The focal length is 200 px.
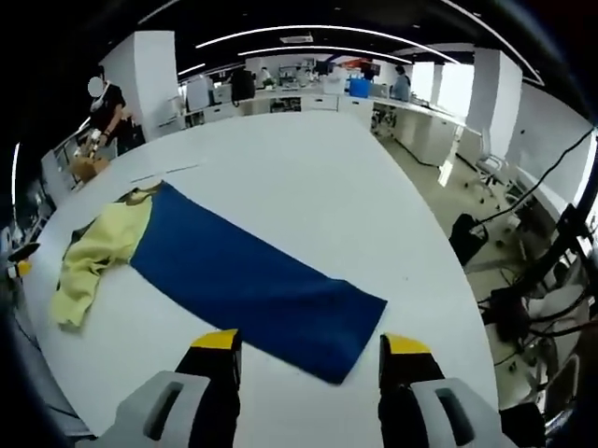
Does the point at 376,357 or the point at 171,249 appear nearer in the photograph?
the point at 376,357

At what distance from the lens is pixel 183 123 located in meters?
2.00

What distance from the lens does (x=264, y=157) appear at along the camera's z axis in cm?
39.9

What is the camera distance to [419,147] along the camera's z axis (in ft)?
7.07

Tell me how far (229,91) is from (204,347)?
2.52m

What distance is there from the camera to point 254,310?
16.2 cm

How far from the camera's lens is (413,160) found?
7.376 feet

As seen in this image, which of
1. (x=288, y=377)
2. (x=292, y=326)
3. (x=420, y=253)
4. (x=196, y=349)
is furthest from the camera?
(x=420, y=253)

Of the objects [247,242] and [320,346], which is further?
[247,242]

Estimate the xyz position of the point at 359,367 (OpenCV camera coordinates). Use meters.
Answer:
(0.041, 0.098, 0.129)

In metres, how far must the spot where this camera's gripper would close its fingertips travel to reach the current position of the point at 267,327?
0.05

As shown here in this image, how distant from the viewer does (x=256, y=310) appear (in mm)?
162

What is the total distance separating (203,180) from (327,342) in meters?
0.36

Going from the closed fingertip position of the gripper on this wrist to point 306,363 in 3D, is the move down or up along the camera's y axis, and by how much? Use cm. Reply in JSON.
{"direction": "down", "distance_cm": 3.9}

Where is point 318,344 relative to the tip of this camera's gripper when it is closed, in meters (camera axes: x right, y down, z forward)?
(-0.002, 0.026, 0.014)

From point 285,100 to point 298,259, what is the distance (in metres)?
4.93

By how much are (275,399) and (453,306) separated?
0.19 m

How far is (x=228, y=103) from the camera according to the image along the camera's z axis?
5.633ft

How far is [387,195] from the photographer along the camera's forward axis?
0.29 metres

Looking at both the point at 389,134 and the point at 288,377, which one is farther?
the point at 389,134

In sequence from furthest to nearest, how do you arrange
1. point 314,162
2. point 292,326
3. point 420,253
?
point 314,162, point 420,253, point 292,326

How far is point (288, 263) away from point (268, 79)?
5642 mm

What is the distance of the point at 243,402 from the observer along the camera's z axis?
11.0 centimetres

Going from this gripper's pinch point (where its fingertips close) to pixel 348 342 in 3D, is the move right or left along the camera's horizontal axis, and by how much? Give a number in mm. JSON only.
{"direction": "right", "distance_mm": 22}

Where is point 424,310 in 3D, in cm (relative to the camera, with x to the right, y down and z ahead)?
(11.2, 6.5, 15.6)

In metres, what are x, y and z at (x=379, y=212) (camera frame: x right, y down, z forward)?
(0.103, -0.042, 0.264)

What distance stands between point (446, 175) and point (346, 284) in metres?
2.72
